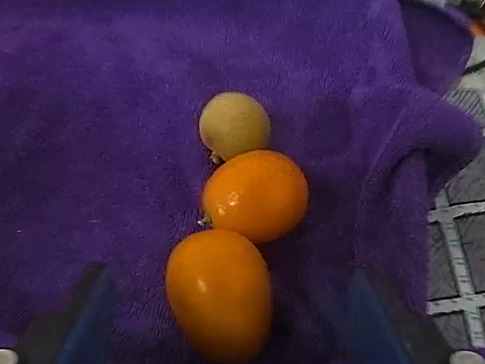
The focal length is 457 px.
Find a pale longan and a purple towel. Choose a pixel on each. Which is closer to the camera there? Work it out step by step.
Pale longan: pixel (232, 125), depth ≈ 16.8 cm
Purple towel: pixel (93, 65), depth ≈ 21.8 cm
Comparison: 16.8 < 21.8
Closer: pale longan
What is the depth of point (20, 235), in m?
0.161
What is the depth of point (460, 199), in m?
0.172
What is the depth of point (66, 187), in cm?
17.4
